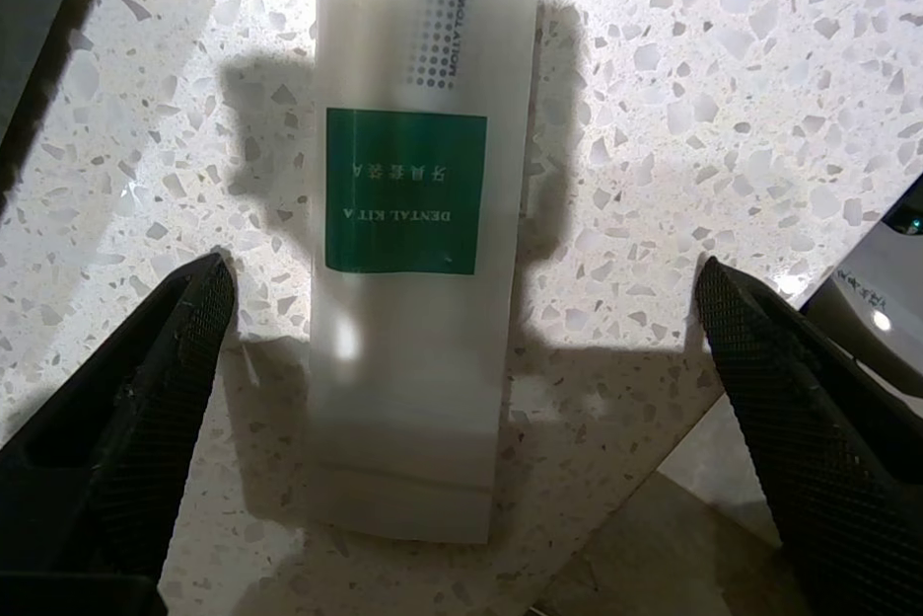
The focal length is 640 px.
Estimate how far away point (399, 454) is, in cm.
13.7
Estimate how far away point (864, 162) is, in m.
0.12
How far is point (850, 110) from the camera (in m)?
0.12
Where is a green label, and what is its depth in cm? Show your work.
Position in the image: (401, 155)
Endpoints: (399, 272), (407, 112)
Apparent size = sqrt((407 - 399)**2 + (272 - 112)**2) = 160 px
True size ~ 2.8 cm
Depth = focal length * true size / apparent size = 640 * 2.8 / 160 = 11.2 cm
